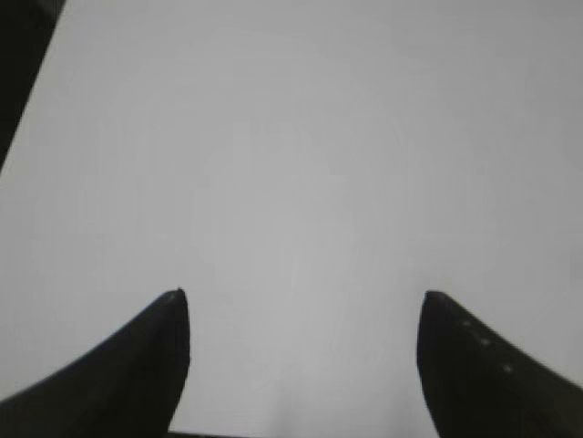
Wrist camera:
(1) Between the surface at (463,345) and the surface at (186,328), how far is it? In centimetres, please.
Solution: about 6.8 centimetres
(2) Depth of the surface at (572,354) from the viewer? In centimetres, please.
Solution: about 27.8 centimetres
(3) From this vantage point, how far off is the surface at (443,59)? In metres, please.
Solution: about 0.384 metres
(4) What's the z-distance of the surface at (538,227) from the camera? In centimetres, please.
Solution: about 31.5 centimetres
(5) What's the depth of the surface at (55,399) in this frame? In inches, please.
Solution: about 2.8 inches
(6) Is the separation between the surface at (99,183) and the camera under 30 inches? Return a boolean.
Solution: true
